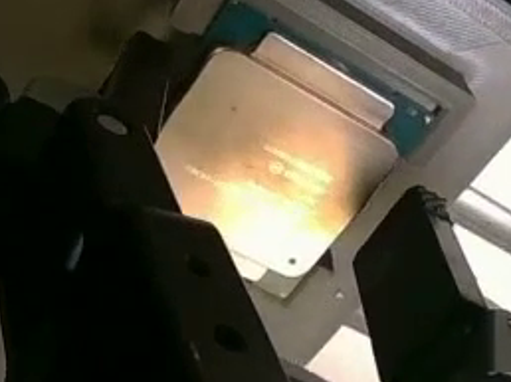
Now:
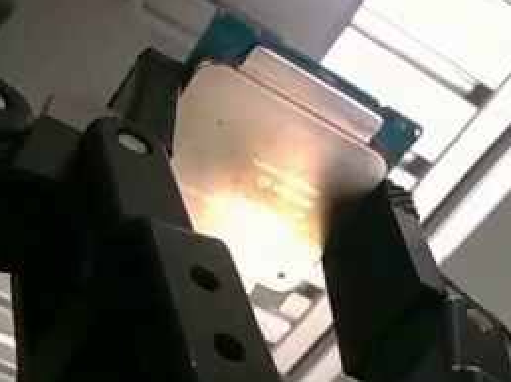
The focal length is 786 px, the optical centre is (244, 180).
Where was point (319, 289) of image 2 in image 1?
out of view
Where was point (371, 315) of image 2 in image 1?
on the gripper
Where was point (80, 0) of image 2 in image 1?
out of view
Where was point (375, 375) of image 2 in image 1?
on the gripper
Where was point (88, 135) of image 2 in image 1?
on the gripper
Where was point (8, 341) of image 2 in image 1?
out of view
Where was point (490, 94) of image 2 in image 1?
out of view
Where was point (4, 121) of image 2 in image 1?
on the gripper
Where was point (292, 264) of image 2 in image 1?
moved
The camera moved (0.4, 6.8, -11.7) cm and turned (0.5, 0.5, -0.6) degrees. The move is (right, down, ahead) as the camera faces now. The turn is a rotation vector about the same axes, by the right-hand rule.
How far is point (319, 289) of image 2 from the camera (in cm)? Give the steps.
Match in image 1: out of view, so can't triangulate
Depth by eye ~ 36.6 cm
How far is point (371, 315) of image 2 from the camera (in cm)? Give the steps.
Match in image 1: it moves with the camera, so can't triangulate
Depth by eye ~ 13.3 cm
